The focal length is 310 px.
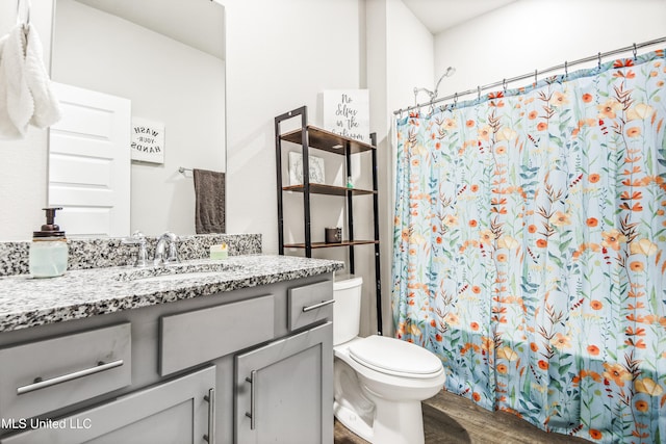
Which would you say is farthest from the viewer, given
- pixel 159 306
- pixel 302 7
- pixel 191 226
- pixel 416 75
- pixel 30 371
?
pixel 416 75

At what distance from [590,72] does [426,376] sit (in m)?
1.64

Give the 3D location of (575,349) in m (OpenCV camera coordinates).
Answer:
(1.20, 0.63, 1.52)

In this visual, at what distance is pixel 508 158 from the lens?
172 cm

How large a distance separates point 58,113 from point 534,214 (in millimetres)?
2015

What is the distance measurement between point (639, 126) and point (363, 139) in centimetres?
134

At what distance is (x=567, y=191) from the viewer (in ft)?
5.06

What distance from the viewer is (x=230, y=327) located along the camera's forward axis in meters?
0.82

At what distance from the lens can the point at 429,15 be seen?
8.34 ft

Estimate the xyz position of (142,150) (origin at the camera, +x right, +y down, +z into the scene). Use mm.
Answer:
(-764, -287, 1228)

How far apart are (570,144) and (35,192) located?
2.24 metres

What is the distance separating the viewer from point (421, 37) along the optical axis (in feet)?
8.62

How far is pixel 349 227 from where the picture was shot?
84.7 inches

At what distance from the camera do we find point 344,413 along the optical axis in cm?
162

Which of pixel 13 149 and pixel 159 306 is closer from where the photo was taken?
pixel 159 306

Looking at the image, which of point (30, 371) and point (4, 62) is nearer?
point (30, 371)

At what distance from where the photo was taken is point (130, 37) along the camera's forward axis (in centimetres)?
120

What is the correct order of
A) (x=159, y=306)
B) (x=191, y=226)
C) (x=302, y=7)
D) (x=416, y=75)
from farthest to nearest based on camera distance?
(x=416, y=75) > (x=302, y=7) > (x=191, y=226) > (x=159, y=306)

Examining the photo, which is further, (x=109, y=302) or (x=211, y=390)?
(x=211, y=390)

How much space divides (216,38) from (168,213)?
85 cm

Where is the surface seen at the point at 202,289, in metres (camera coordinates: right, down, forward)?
(-0.32, 0.17, 0.76)

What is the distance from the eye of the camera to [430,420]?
164 centimetres

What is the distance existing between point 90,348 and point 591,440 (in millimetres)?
2084
